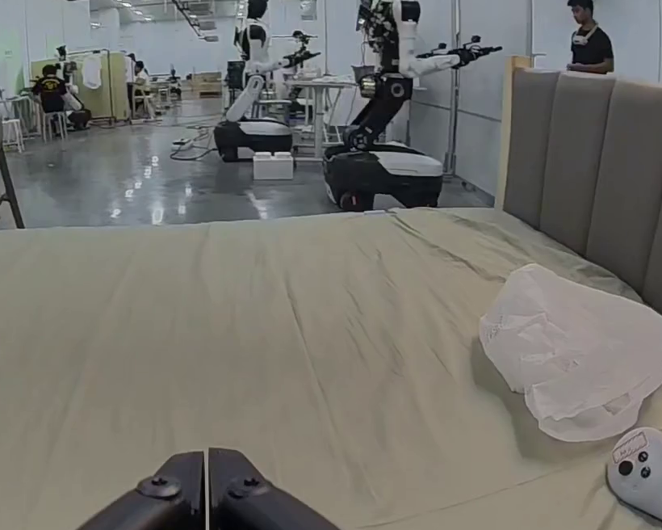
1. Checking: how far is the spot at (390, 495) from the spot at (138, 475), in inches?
8.6 in.
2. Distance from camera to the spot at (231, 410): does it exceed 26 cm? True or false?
True.
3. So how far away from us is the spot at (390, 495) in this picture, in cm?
36.2 cm.
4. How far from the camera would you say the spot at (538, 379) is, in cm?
44.7 cm.
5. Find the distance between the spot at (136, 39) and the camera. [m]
6.299 m.
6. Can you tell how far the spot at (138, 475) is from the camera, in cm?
34.6 cm.
